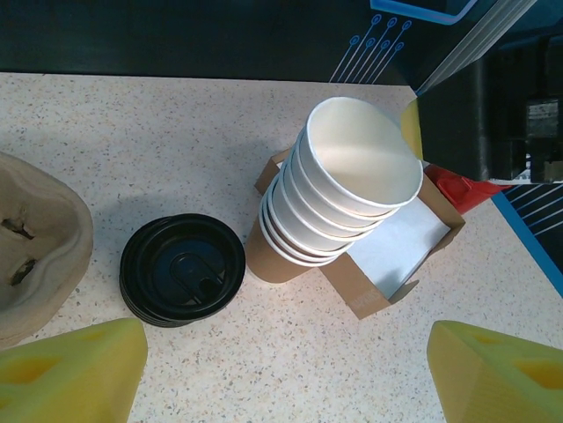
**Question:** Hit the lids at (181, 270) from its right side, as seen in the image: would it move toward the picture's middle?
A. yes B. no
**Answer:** B.

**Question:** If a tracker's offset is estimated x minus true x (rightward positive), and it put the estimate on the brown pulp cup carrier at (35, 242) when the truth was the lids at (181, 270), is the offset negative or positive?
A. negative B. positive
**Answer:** A.

